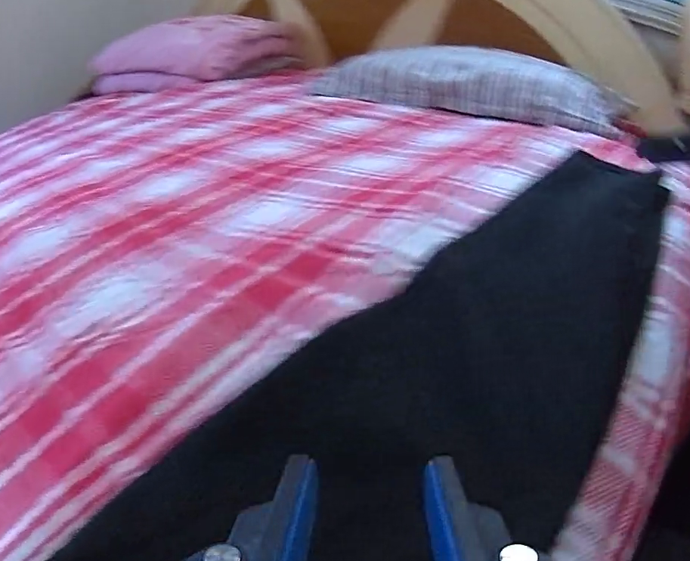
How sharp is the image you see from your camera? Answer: Somewhat blurry and soft.
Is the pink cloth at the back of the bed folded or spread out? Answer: The pink cloth is folded into a stack.
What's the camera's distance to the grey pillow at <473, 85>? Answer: 30.7 inches.
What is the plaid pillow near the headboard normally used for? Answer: It is normally used to support a person's head while they sleep or rest.
